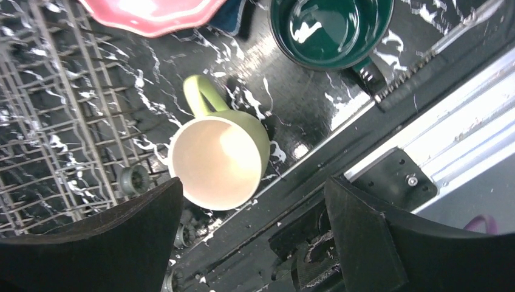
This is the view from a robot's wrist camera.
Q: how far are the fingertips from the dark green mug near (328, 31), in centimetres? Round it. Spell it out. Nineteen centimetres.
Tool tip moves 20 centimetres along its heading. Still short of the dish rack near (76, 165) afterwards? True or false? False.
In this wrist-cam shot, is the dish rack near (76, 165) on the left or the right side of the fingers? Left.
